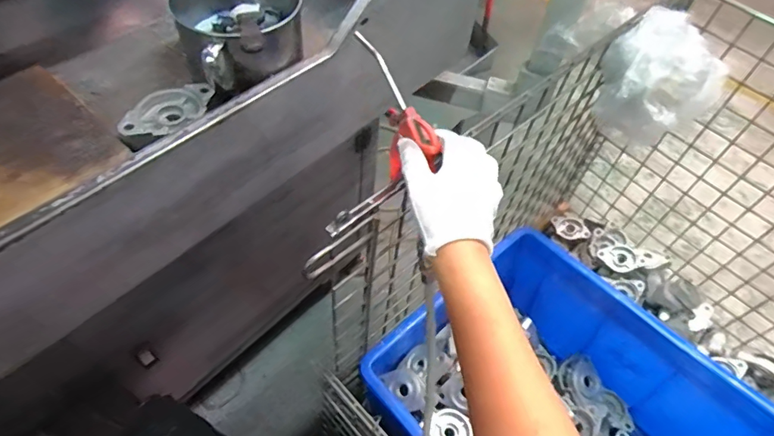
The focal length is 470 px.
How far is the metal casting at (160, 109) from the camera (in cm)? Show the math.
Opposite edges: (118, 123), (208, 103)
Actual size ≈ 9.3 cm
Apparent size = sqrt((208 - 118)^2 + (123 - 103)^2) = 92 px
Distance from the camera = focal length * actual size / apparent size = 470 * 9.3 / 92 = 47.5 cm
